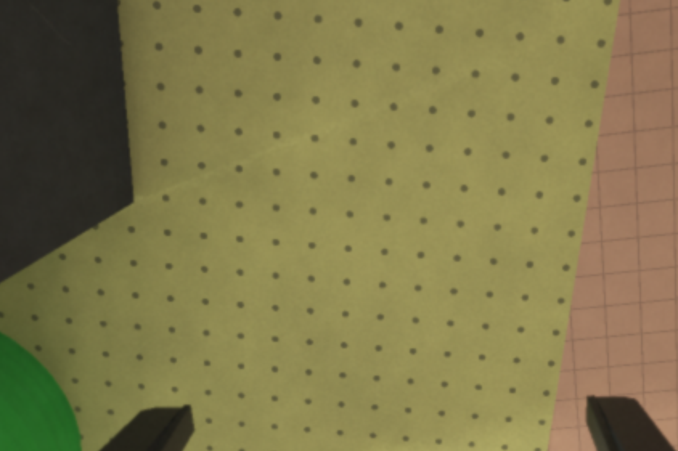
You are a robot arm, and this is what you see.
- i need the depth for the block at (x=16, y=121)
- 105mm.
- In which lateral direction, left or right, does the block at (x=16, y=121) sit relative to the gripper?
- Left.
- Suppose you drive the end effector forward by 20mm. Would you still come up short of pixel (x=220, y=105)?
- Yes.
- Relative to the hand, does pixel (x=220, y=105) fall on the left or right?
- Left.
